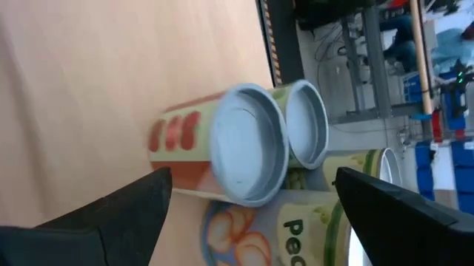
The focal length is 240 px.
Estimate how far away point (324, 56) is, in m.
2.45
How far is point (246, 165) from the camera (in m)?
0.13
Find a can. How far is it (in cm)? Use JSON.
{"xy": [206, 151], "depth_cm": 11.3}
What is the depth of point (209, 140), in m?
0.11
